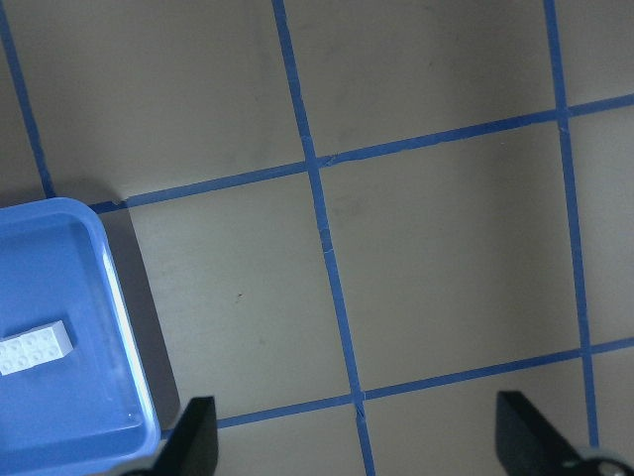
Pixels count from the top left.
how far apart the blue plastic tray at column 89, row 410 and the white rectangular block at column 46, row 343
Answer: 0.085 m.
